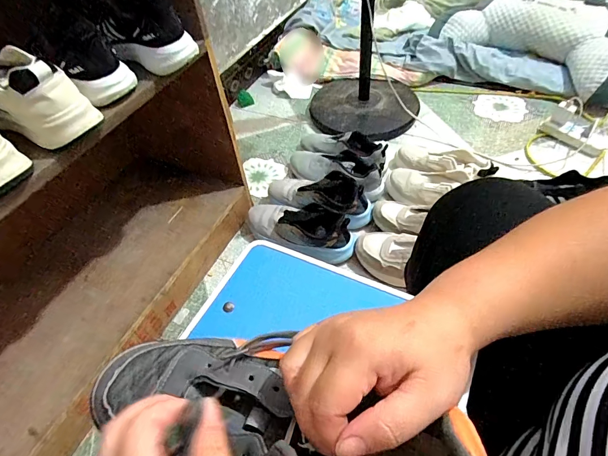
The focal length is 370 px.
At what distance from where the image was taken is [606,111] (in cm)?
111.5

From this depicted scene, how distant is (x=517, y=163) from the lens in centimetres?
103.8

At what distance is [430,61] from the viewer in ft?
4.270

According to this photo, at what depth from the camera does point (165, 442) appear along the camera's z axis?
0.598 ft

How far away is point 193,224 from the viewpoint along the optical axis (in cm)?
86.4

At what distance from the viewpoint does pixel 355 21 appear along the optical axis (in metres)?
1.620

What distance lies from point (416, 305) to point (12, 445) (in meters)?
0.714

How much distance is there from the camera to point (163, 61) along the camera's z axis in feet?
1.921

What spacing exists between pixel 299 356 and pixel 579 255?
7.97 inches

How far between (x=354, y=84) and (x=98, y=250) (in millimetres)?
937

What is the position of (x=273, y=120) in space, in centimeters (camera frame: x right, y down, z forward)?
(-11.1, -38.9, 132.9)

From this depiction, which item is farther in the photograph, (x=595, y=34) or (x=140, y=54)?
(x=595, y=34)

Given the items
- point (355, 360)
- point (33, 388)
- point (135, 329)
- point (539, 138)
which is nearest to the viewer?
point (355, 360)

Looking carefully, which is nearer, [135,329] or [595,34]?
[135,329]

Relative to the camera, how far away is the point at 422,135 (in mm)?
1161

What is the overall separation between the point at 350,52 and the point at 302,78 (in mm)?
206

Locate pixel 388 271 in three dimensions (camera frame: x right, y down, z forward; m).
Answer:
(0.188, 0.096, 0.819)

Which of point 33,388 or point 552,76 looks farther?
point 552,76

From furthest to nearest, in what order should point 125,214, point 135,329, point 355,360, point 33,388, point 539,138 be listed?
point 539,138, point 125,214, point 135,329, point 33,388, point 355,360

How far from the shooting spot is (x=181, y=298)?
81.6cm

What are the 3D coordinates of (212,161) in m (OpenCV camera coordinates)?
(-0.217, -0.159, 0.874)

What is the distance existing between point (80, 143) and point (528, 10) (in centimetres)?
134.9

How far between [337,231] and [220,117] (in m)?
0.356
